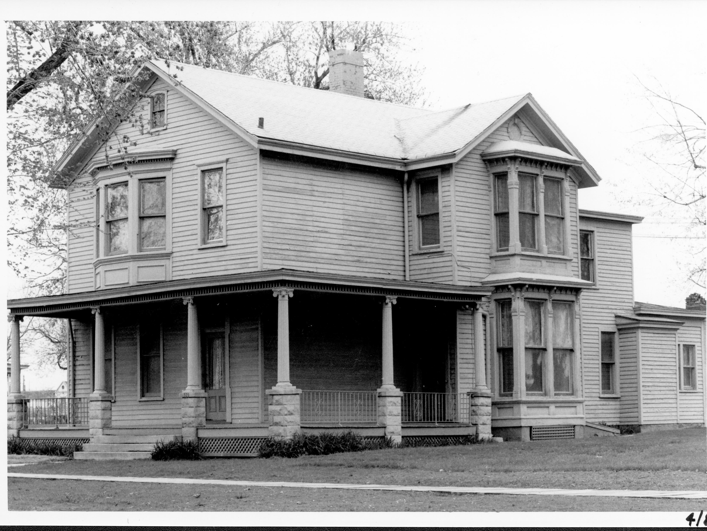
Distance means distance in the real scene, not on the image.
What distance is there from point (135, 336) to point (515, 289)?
945cm

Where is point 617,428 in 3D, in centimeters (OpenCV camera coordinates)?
(727, 449, 3214)

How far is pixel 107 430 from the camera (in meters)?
27.2

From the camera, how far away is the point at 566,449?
2346cm

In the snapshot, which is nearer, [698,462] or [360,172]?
[698,462]

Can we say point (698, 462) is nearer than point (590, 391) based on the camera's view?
Yes

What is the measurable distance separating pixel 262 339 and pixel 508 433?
639 centimetres

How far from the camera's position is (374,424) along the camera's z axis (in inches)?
1043

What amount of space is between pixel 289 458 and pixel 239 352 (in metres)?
4.23

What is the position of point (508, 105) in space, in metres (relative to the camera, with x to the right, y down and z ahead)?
(3.95, -4.08, 29.70)

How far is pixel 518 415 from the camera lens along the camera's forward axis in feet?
91.1

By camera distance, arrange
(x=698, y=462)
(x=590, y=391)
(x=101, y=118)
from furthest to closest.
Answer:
(x=590, y=391) → (x=101, y=118) → (x=698, y=462)

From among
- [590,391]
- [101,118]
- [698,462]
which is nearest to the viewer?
[698,462]

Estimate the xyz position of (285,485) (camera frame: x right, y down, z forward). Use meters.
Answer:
(-1.10, 3.52, 18.70)

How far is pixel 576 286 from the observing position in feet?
95.4

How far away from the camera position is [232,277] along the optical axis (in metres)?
24.6

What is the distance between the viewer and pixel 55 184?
25859mm

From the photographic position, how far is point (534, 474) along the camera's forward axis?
19445mm

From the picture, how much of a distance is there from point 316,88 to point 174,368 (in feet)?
35.4

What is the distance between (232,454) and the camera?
81.6 feet

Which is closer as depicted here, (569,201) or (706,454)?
(706,454)

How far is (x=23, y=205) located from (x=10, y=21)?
3558 mm

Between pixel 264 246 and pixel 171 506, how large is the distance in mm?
10179
